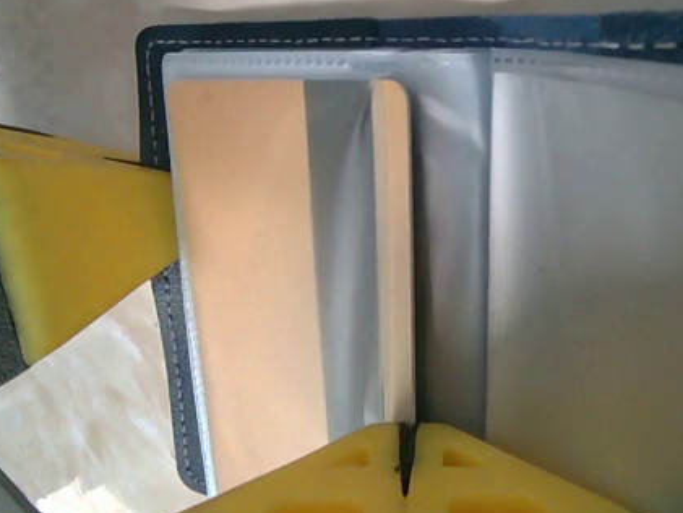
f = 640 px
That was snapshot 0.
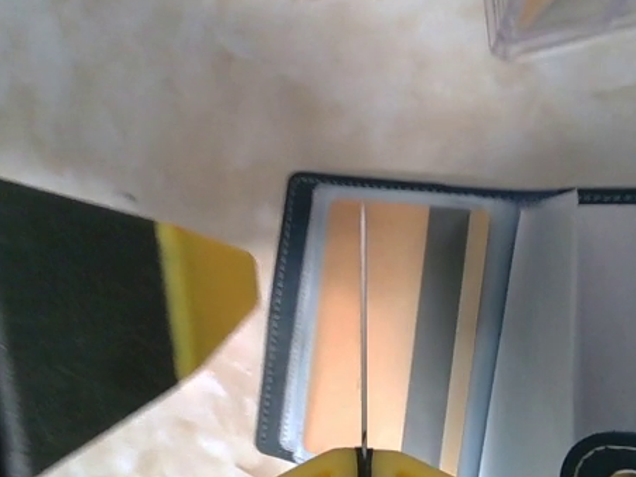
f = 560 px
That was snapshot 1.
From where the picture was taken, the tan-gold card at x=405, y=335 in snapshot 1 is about 6.7 inches away.
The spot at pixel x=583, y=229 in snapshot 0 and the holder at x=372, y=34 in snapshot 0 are 1.7 inches apart.
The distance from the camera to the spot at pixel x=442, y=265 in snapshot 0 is 3.6 inches.
